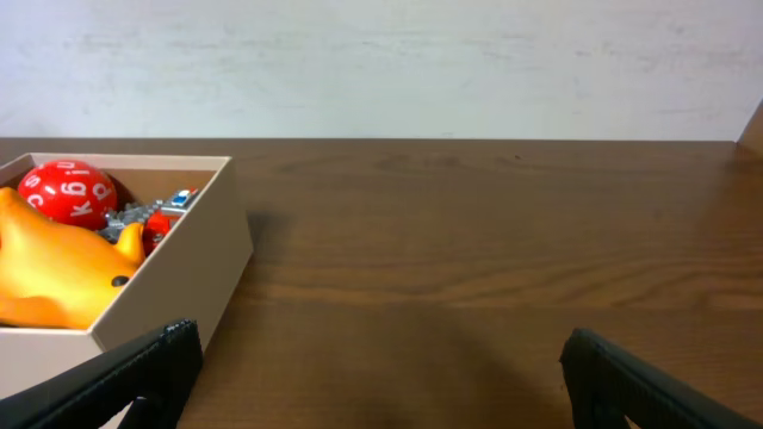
Relative to the gripper, how far over to the left or right is the toy at (67, 272) (cm)? Just the number. Use signs: + is left. 20.0
am i left of the red ball no
Depth estimate for the toy at (67, 272), please. Answer in cm. Just the number. 24.5
Going 33 cm along the direction the fingers point: short of the red ball still? no
